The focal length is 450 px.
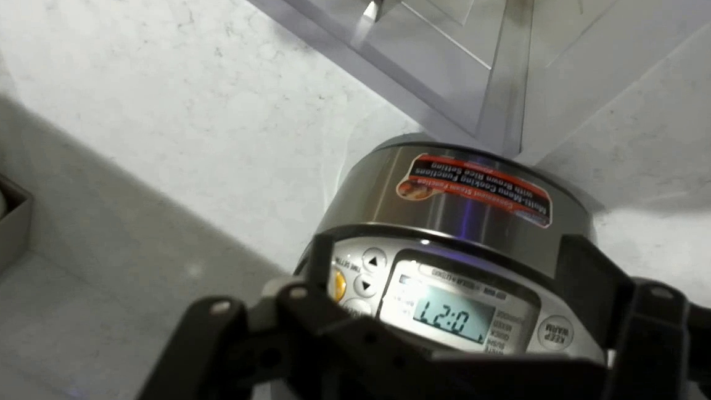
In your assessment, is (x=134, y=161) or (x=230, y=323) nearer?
(x=230, y=323)

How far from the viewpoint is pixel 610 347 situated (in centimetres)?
12.9

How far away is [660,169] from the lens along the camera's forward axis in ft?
1.116

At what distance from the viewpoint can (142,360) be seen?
75.5cm

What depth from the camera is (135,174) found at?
547 millimetres

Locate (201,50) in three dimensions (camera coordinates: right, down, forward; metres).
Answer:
(-0.136, -0.132, 0.402)

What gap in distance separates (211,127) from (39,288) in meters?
0.521

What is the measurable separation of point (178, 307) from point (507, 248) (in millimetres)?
616

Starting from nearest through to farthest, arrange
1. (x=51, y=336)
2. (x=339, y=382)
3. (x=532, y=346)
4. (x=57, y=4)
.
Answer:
(x=339, y=382), (x=532, y=346), (x=57, y=4), (x=51, y=336)

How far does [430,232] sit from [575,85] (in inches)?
10.02

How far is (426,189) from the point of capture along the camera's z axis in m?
0.297

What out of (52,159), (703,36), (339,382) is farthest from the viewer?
(52,159)

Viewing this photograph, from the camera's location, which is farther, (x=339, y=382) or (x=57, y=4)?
(x=57, y=4)

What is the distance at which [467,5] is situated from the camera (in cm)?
68.8

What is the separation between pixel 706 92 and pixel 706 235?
0.129 metres

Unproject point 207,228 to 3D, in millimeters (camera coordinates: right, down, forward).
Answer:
(-186, 36, 570)

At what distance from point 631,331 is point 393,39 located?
44.0 centimetres

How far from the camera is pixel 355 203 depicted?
30.9 centimetres

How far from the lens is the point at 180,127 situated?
472 mm

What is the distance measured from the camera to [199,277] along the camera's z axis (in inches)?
25.74

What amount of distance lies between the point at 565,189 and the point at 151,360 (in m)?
0.701

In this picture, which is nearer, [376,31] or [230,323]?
[230,323]

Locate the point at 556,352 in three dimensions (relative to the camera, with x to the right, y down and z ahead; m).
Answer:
(0.113, 0.085, 0.252)
